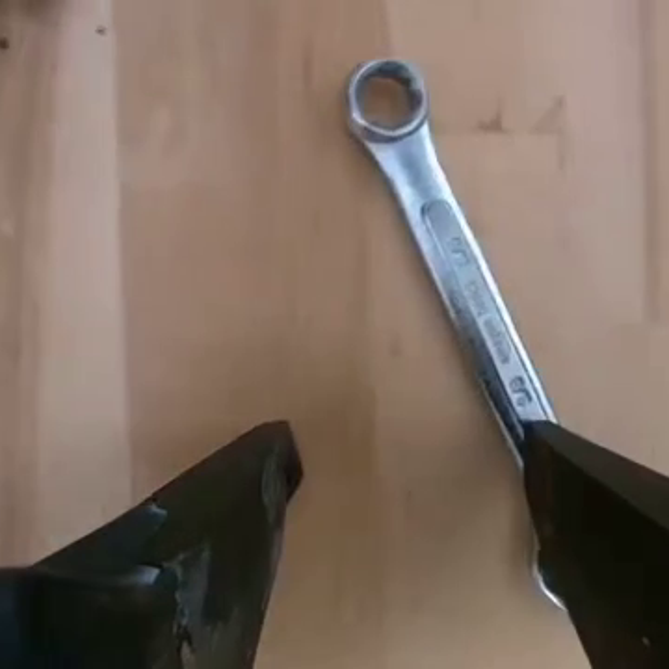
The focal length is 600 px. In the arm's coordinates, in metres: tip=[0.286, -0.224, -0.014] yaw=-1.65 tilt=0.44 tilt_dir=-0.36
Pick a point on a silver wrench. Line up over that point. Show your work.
Silver wrench: pixel (456, 279)
Spot straight below the gripper: (406, 444)
Offset right in the picture ≈ 0.007 m
Offset up in the picture ≈ 0.029 m
Picture right, in the arm's axes = (cos(yaw), sin(yaw)) = (cos(-1.65), sin(-1.65)) = (-0.079, -0.997)
Picture up, in the arm's axes = (-sin(yaw), cos(yaw)) = (0.997, -0.079)
Move = offset right × picture right + offset up × picture up = 0.007 × (-0.079, -0.997) + 0.029 × (0.997, -0.079) = (0.028, -0.009) m
Target = tip + move = (0.286, -0.224) + (0.028, -0.009) = (0.314, -0.233) m
Length of the move = √(0.028² + (-0.009)²) = 0.029 m
Lined up before the move (within 0.02 m)? 0.029 ≥ 0.02, so no
